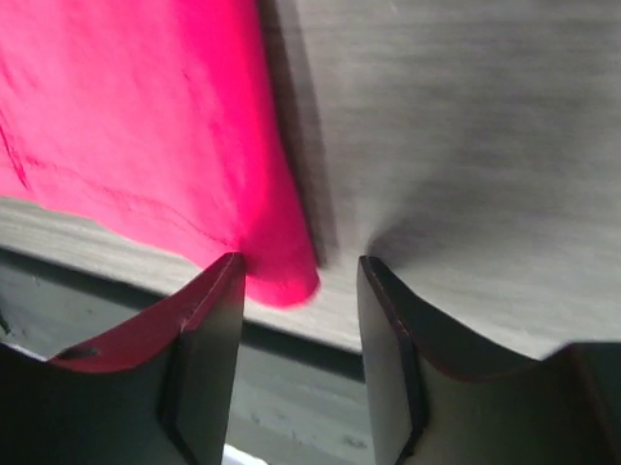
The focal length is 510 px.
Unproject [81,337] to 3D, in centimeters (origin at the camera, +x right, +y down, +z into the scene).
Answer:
(-14.3, 6.6, 31.7)

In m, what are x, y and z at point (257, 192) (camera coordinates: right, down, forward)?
(-0.014, -0.011, 0.138)

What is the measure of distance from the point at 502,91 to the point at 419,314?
4.8cm

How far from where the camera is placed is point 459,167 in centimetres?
11.7

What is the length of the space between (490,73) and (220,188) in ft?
0.255

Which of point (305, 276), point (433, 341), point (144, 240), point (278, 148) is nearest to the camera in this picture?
point (433, 341)

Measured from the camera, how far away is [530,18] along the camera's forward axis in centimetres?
9.0

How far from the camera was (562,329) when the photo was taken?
13.3 centimetres

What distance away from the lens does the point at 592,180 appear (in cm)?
10.4

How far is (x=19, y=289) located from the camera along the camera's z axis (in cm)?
31.8

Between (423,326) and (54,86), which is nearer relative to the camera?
(423,326)

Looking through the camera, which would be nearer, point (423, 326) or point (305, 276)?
point (423, 326)

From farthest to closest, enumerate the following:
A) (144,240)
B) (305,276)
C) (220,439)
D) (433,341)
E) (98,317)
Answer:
(98,317)
(144,240)
(305,276)
(220,439)
(433,341)

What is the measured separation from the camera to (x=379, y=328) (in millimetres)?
103

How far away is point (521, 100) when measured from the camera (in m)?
0.100

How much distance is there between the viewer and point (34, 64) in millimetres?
154

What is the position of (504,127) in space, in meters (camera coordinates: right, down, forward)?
(0.041, -0.022, 0.106)

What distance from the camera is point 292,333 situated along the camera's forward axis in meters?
0.202

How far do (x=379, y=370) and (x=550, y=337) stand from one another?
0.060 m

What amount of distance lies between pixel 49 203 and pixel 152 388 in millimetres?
163

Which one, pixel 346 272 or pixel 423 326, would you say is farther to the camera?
pixel 346 272

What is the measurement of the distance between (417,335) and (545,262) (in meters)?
0.053

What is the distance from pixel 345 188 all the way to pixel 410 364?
0.069m
